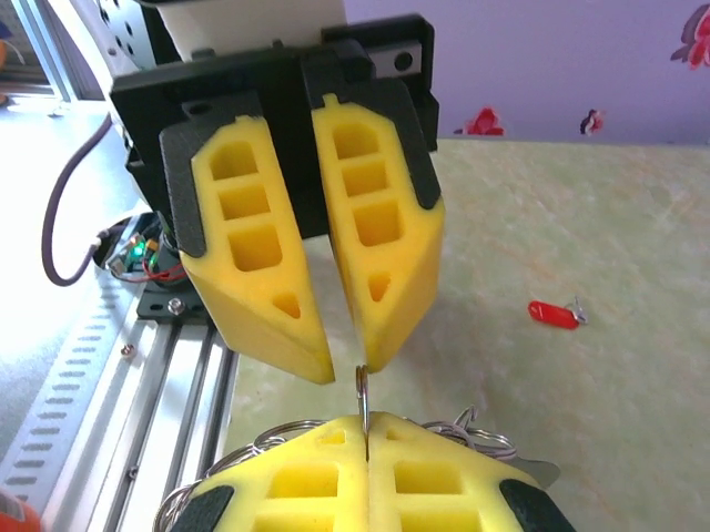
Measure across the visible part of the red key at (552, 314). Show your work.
Physical span ≈ 4.6 cm
Endpoints: (528, 309), (578, 321)
Span in the image = √((578 − 528)² + (321 − 309)²) = 51 px
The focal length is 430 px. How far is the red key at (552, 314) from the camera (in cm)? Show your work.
Distance = focal length × physical span ÷ span in the image = 430 × 4.6 ÷ 51 = 38.8 cm
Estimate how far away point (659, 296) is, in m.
0.420
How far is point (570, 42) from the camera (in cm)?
60.8
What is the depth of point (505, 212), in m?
0.500
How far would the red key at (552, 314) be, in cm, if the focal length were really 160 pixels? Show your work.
Distance = focal length × physical span ÷ span in the image = 160 × 4.6 ÷ 51 = 14.4 cm
